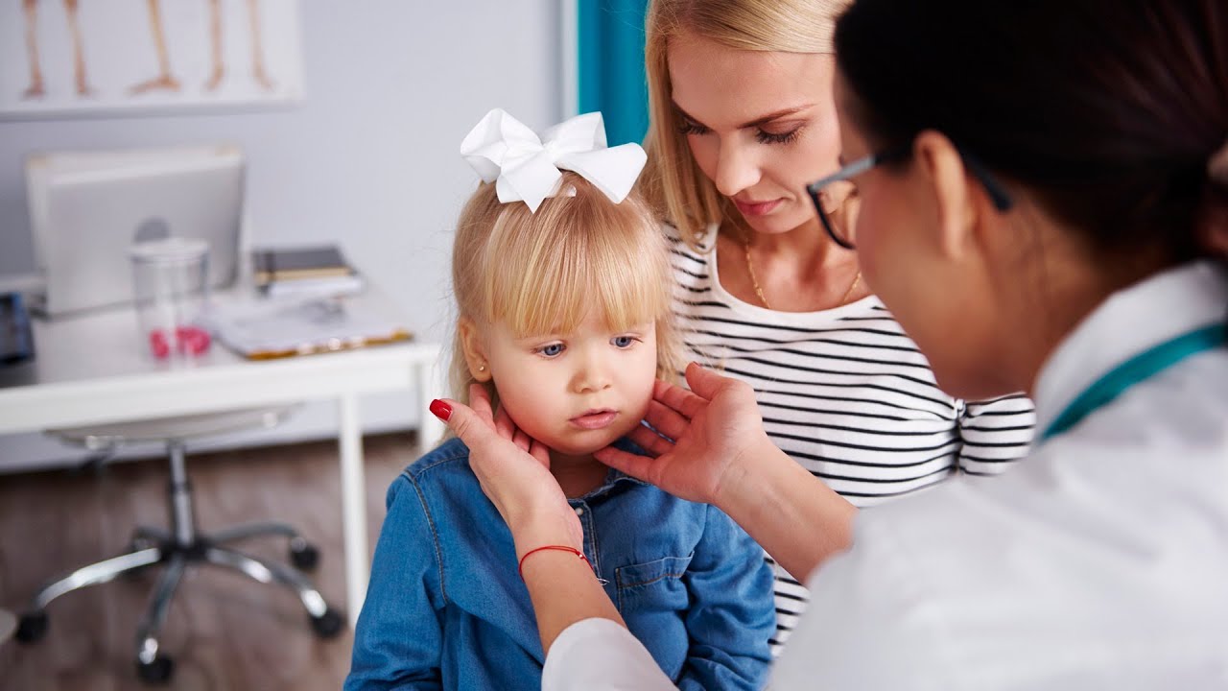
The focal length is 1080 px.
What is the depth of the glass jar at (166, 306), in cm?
249.2
